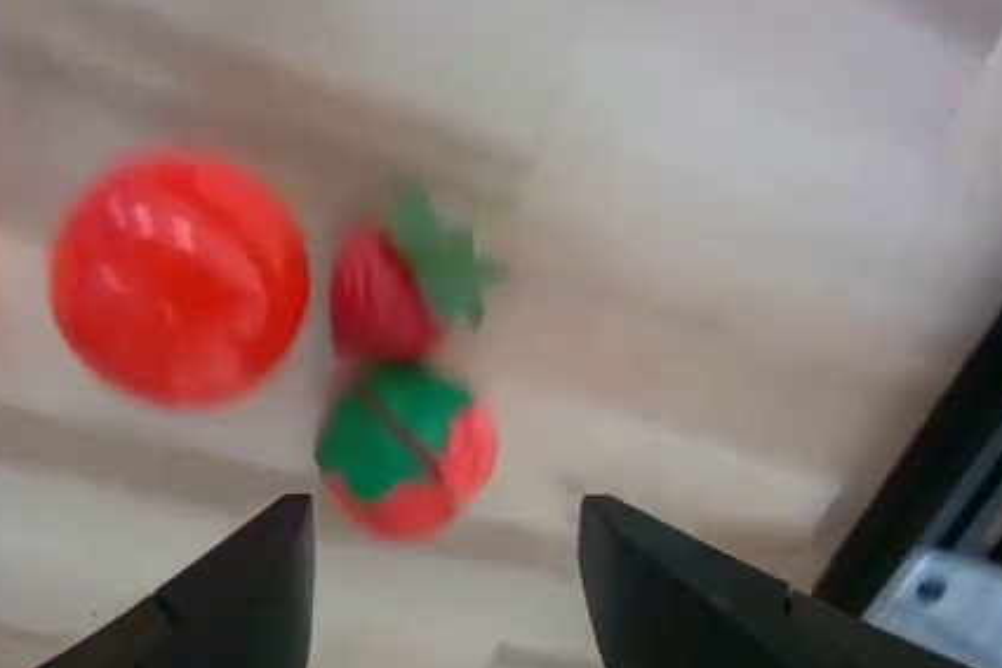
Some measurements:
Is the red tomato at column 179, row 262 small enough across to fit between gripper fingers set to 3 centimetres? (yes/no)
no
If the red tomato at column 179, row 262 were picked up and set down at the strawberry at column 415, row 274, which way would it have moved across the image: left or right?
right
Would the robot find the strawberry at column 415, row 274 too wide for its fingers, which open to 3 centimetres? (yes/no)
yes
